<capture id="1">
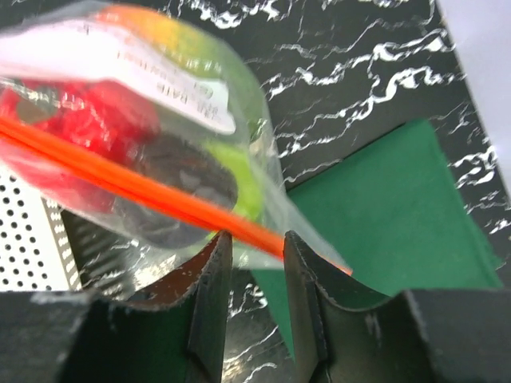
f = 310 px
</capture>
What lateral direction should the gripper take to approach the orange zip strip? Left.
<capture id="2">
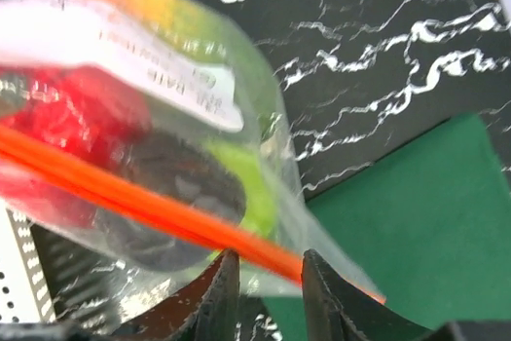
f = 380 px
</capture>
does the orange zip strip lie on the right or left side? Left.
